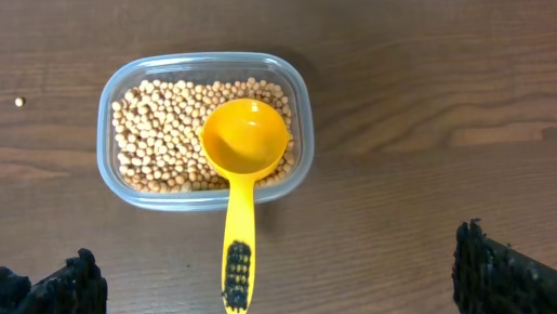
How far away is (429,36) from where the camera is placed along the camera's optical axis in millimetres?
385

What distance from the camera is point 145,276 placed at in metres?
0.300

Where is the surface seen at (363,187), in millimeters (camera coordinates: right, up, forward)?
(81, -29, 337)

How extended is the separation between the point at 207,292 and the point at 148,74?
0.620ft

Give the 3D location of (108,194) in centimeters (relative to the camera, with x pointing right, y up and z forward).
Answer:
(-15.4, -3.4, 31.3)

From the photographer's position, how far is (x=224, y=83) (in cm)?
29.4

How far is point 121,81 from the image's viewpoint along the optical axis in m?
0.262

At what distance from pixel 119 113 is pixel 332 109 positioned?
0.198 meters

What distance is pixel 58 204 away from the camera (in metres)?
0.307

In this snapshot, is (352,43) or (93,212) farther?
(352,43)

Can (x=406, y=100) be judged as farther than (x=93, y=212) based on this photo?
Yes

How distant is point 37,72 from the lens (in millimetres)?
332

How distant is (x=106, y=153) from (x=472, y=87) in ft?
1.180

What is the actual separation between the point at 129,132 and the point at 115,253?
0.113 meters

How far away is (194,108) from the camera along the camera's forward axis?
0.941ft

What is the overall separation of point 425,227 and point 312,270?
114 millimetres

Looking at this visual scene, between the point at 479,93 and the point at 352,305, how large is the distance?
254 millimetres

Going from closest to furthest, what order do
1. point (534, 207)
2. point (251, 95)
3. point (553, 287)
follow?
point (553, 287) → point (251, 95) → point (534, 207)

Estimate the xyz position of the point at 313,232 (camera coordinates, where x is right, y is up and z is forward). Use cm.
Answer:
(3.1, -6.8, 32.3)

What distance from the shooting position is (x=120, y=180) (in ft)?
0.819

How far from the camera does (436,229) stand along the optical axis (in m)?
0.335

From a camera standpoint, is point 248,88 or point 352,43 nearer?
point 248,88

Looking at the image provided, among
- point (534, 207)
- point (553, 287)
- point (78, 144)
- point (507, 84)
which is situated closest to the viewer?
point (553, 287)
